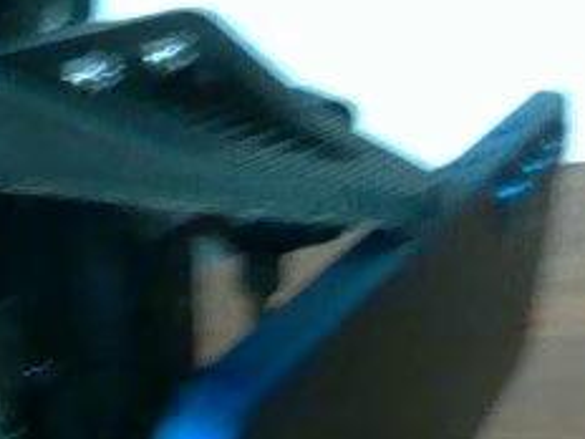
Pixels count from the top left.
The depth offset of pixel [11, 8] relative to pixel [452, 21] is -26.6 centimetres.
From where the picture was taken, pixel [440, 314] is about 14.5 centimetres away.
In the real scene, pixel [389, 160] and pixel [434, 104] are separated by 42.2 centimetres, point to point.
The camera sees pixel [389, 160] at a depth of 14.0 centimetres.
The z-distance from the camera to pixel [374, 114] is 57.3 centimetres.
